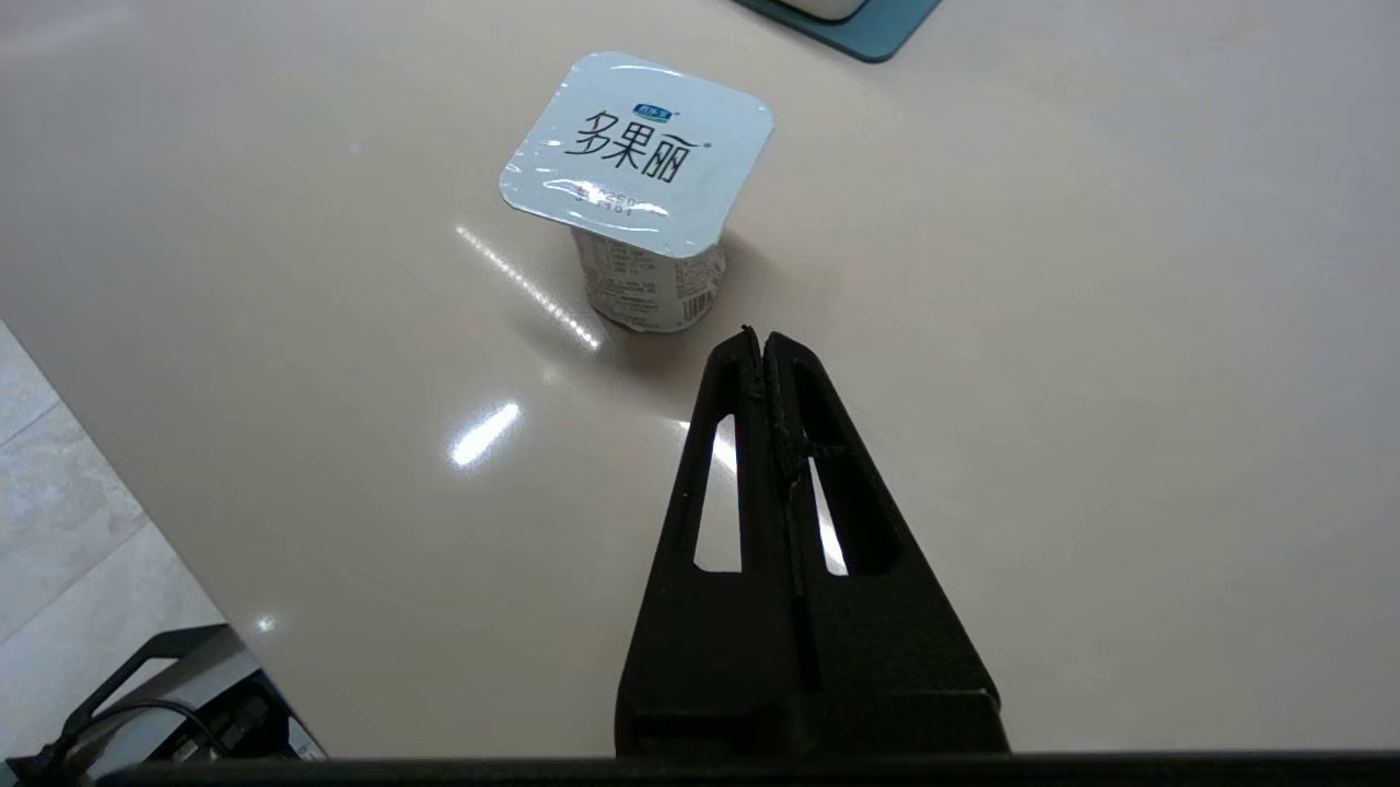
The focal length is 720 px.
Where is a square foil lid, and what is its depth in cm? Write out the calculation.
Pixel: (640, 176)
Edge pixels: (538, 119), (741, 187)
Apparent size = √((741 − 538)² + (187 − 119)²) = 214 px
True size ≈ 6.4 cm
Depth = focal length × true size ÷ apparent size = 720 × 6.4 ÷ 214 = 21.5 cm
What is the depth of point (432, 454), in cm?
24.3
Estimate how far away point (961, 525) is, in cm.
21.8
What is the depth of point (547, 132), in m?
0.211
